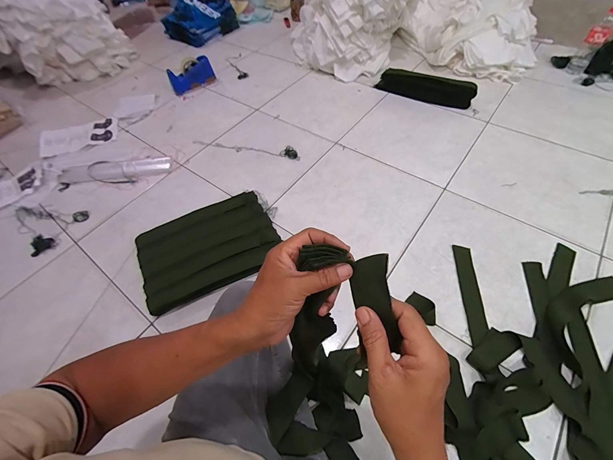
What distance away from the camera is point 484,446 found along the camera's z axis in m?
0.496

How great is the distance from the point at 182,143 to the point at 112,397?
0.954m

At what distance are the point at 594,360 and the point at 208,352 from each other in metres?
0.763

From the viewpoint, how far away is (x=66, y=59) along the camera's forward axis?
127.2 cm

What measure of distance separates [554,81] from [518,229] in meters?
0.856

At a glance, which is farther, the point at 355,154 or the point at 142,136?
the point at 142,136

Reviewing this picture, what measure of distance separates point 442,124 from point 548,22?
0.902 m

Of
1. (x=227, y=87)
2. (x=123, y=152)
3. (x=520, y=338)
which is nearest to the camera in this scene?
(x=520, y=338)

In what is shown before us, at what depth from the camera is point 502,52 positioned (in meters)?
1.133

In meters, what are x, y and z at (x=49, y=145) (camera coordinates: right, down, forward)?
(-1.006, -0.330, 1.083)

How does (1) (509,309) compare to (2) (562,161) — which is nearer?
(1) (509,309)

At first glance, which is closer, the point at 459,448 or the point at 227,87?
the point at 459,448

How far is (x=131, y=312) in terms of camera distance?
691 mm

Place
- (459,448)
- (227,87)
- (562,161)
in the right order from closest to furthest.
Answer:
(459,448)
(562,161)
(227,87)

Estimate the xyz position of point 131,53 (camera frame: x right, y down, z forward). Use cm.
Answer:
(-91.7, -92.3, 145.2)

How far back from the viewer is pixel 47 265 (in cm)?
79.6

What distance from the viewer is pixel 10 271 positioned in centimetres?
79.3

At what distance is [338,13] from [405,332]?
1245 millimetres

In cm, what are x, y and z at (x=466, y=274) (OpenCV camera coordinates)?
(40.0, 11.1, 69.0)

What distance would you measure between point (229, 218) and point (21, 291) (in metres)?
0.591

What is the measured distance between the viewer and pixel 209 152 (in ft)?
3.372

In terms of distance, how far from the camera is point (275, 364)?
508mm

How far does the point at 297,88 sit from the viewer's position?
4.084ft
